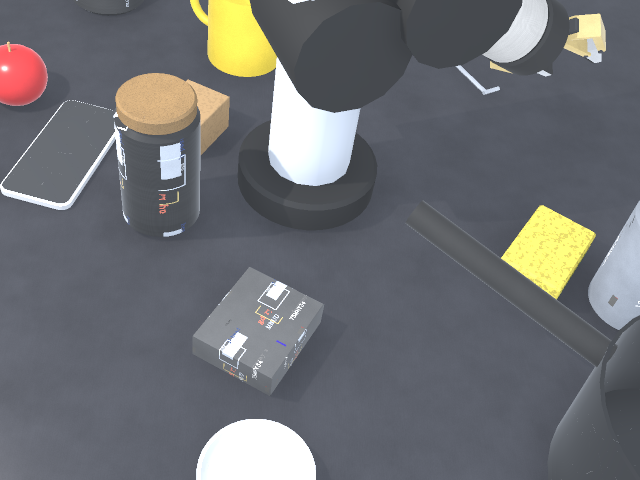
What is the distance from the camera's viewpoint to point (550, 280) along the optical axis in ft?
2.299

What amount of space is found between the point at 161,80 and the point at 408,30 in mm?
207

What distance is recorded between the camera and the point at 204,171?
786 millimetres

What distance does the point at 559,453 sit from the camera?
0.590 m

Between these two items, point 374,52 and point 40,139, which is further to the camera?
point 40,139

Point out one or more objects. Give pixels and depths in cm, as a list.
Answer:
- sponge (549, 250): 72.5 cm
- jar (158, 153): 64.0 cm

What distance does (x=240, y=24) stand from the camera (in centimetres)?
84.4

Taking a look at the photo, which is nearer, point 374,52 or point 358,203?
point 374,52

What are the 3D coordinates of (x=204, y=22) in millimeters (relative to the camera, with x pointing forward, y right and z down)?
(918, -134, -252)

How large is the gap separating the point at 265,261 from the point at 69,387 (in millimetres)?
203

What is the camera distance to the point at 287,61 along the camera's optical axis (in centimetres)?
61.6

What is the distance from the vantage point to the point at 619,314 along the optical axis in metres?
0.694

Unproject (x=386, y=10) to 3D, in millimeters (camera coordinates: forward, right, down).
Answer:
(595, 50, -173)

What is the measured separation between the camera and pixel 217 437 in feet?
1.907

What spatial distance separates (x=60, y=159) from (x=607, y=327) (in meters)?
0.535

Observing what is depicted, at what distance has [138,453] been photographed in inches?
22.90

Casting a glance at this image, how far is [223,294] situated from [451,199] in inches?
10.24

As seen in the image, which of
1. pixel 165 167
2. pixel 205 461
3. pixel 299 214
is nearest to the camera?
pixel 205 461
